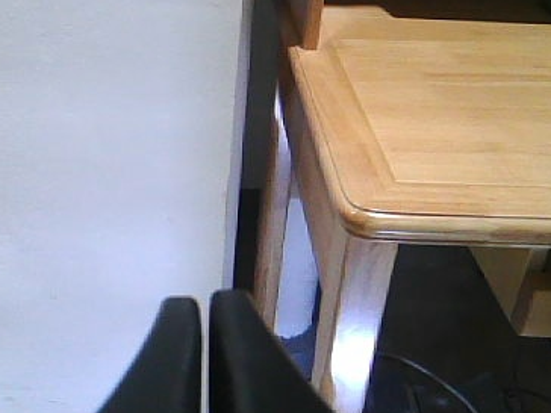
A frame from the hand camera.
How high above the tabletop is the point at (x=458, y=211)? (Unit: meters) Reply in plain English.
Its height is 0.000 meters.
